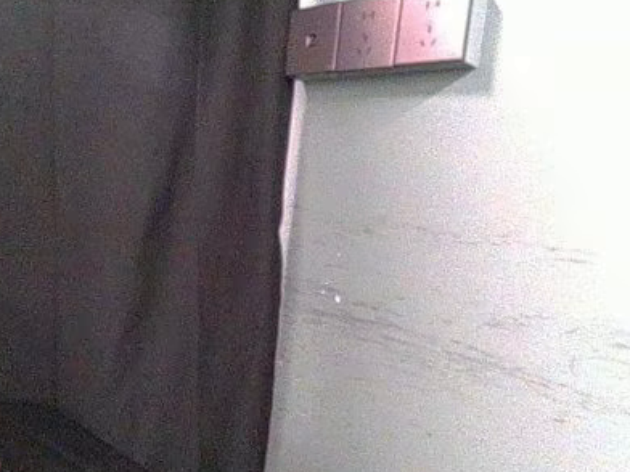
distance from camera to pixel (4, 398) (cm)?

79 cm

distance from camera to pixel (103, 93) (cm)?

80 cm

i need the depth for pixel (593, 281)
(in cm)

67 cm

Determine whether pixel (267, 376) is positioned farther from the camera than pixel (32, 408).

Yes

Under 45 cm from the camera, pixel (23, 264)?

No

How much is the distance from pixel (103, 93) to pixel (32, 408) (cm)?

42 cm

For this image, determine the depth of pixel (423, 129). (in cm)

79 cm

